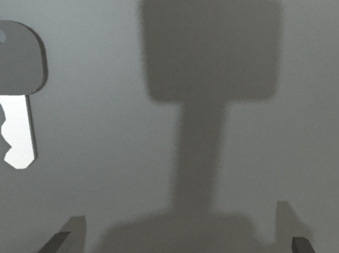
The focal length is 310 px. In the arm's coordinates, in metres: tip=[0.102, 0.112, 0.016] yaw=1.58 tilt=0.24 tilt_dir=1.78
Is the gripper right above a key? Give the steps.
Key: pixel (5, 76)
Spot straight below the gripper: (175, 207)
Offset right in the picture ≈ -0.047 m
Offset up in the picture ≈ 0.050 m
Picture right, in the arm's axes = (cos(yaw), sin(yaw)) = (cos(1.58), sin(1.58)) = (-0.009, 1.000)
Picture up, in the arm's axes = (-sin(yaw), cos(yaw)) = (-1.000, -0.009)
Move = offset right × picture right + offset up × picture up = -0.047 × (-0.009, 1.000) + 0.050 × (-1.000, -0.009) = (-0.050, -0.047) m
Goal = tip + move = (0.102, 0.112) + (-0.050, -0.047) = (0.052, 0.065) m
Length of the move = √((-0.050)² + (-0.047)²) = 0.069 m
Lined up (within 0.02 m)? 0.069 ≥ 0.02, so no
